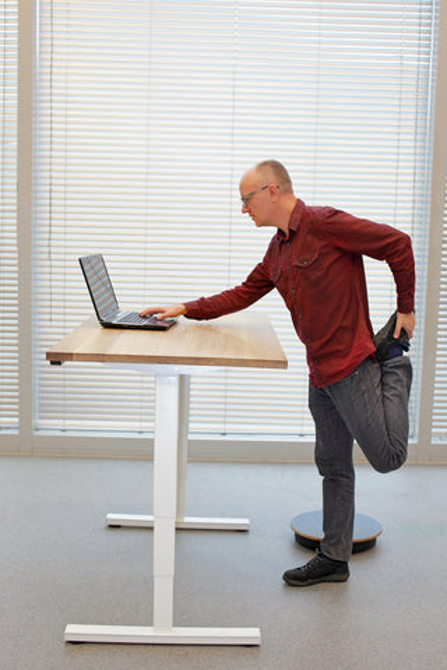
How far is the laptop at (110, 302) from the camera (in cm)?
286.1
